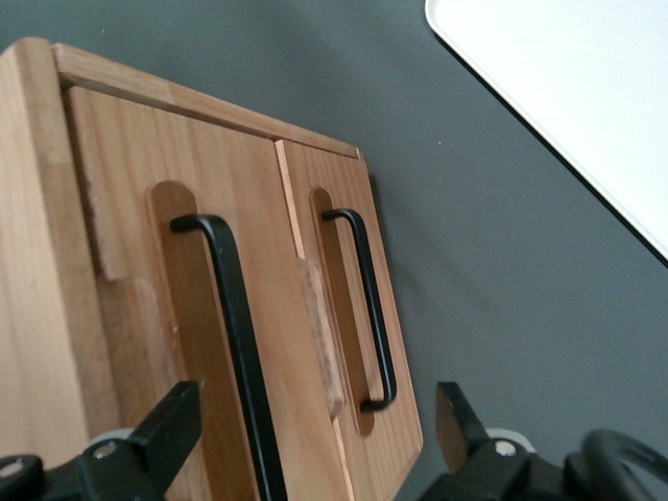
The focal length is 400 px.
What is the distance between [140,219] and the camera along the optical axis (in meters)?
0.186

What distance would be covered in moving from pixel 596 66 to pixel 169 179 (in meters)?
0.354

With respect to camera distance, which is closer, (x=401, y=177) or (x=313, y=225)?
(x=313, y=225)

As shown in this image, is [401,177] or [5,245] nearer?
[5,245]

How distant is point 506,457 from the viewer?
0.299 feet

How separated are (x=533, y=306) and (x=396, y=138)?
0.219 m

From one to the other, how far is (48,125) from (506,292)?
0.375 m

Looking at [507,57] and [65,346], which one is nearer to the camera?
[65,346]

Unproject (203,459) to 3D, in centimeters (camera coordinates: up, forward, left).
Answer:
(-9.5, 18.2, 6.2)

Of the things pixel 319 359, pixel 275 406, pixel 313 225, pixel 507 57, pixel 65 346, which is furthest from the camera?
pixel 507 57

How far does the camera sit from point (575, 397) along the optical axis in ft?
1.213

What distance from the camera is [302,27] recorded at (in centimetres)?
47.2

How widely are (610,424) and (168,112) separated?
43.3 centimetres

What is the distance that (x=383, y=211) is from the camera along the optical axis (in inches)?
17.50

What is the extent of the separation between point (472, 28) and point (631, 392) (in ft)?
1.190

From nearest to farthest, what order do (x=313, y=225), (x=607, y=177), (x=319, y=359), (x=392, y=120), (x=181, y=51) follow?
(x=319, y=359) → (x=313, y=225) → (x=607, y=177) → (x=392, y=120) → (x=181, y=51)

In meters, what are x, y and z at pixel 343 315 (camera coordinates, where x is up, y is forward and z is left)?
(-0.054, 0.334, -0.004)

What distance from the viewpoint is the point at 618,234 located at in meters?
0.344

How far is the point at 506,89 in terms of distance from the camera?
1.221 ft

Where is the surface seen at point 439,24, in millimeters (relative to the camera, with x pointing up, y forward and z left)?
(225, 395, -100)

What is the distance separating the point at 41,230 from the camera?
6.04 inches

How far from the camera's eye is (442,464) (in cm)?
43.8

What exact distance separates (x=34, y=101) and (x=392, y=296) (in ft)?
1.159
